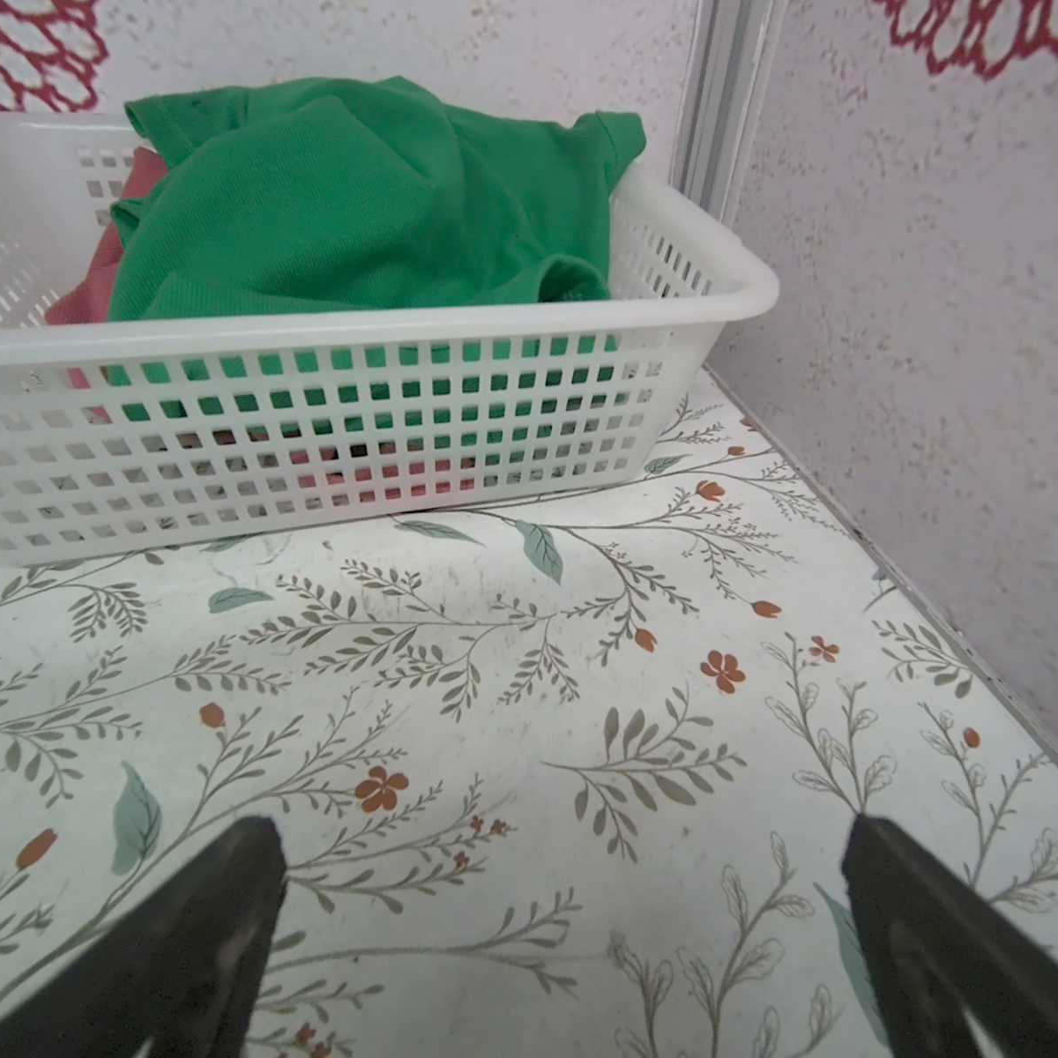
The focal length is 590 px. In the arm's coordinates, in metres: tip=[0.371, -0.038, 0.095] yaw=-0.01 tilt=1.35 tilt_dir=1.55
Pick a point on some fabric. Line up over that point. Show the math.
Fabric: pixel (340, 192)
Going straight down, the gripper lands at: (541, 1010)
Offset right in the picture ≈ -0.105 m
Offset up in the picture ≈ 0.263 m
Picture right, in the arm's axes = (cos(yaw), sin(yaw)) = (cos(-0.01), sin(-0.01)) = (1.000, -0.010)
Picture up, in the arm's axes = (-sin(yaw), cos(yaw)) = (0.010, 1.000)
Move = offset right × picture right + offset up × picture up = -0.105 × (1.000, -0.010) + 0.263 × (0.010, 1.000) = (-0.102, 0.264) m
New position = tip + move = (0.371, -0.038) + (-0.102, 0.264) = (0.269, 0.226) m
Length of the move = √((-0.102)² + 0.264²) = 0.283 m
Lined up before moving (within 0.02 m)? 0.283 ≥ 0.02, so no
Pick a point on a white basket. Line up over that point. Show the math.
White basket: pixel (93, 438)
Going straight down, the gripper lands at: (541, 1010)
Offset right in the picture ≈ -0.146 m
Offset up in the picture ≈ 0.118 m
Picture right, in the arm's axes = (cos(yaw), sin(yaw)) = (cos(-0.01), sin(-0.01)) = (1.000, -0.010)
Picture up, in the arm's axes = (-sin(yaw), cos(yaw)) = (0.010, 1.000)
Move = offset right × picture right + offset up × picture up = -0.146 × (1.000, -0.010) + 0.118 × (0.010, 1.000) = (-0.145, 0.119) m
New position = tip + move = (0.371, -0.038) + (-0.145, 0.119) = (0.226, 0.081) m
Length of the move = √((-0.145)² + 0.119²) = 0.188 m
Lined up before moving (within 0.02 m)? 0.188 ≥ 0.02, so no
